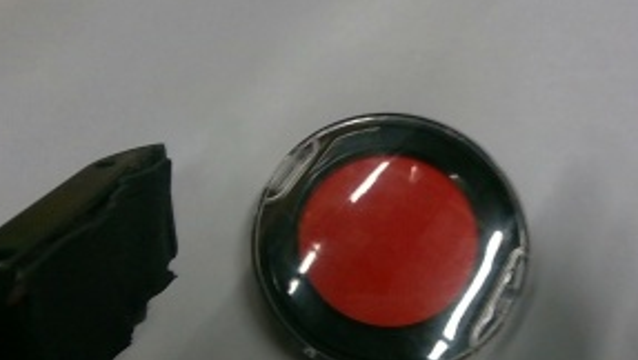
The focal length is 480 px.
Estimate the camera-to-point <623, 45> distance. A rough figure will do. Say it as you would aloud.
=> Thirteen centimetres
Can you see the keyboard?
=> No
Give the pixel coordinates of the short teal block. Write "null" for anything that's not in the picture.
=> null
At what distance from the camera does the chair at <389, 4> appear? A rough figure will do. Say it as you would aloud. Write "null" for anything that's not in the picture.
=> null
